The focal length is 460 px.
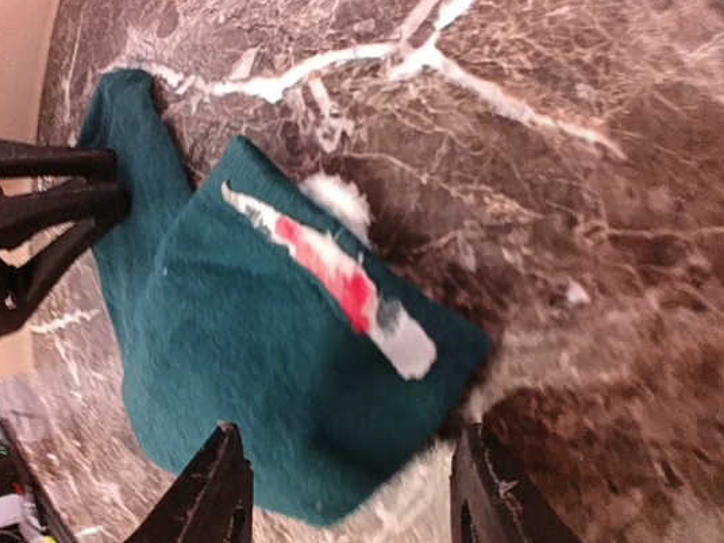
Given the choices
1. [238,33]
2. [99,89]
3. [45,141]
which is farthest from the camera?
[45,141]

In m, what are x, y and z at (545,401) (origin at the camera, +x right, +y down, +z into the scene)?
(0.035, 0.025, 0.082)

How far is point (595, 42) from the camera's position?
0.231ft

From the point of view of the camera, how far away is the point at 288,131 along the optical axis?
11.6 centimetres

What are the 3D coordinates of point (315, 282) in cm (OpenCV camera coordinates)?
(-1.0, 0.2, 9.9)

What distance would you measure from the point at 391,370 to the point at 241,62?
0.10m

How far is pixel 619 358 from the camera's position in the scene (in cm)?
7.3

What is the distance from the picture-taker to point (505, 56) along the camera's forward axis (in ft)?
0.27

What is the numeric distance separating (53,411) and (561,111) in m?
0.37

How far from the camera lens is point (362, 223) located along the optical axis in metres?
0.10

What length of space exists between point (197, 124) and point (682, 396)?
0.15 metres

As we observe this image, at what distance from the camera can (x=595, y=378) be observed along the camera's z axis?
0.249ft

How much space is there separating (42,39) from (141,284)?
0.24m

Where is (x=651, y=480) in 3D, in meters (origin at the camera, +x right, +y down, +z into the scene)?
(0.055, 0.038, 0.069)

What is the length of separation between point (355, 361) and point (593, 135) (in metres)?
0.06

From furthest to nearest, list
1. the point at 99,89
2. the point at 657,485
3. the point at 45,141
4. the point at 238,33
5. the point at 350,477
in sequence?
the point at 45,141, the point at 99,89, the point at 238,33, the point at 350,477, the point at 657,485

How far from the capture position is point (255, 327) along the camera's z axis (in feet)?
0.34

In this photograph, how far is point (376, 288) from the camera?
8.8 cm

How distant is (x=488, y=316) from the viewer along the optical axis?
3.47 inches

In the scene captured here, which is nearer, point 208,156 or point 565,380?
point 565,380

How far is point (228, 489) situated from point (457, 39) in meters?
0.10
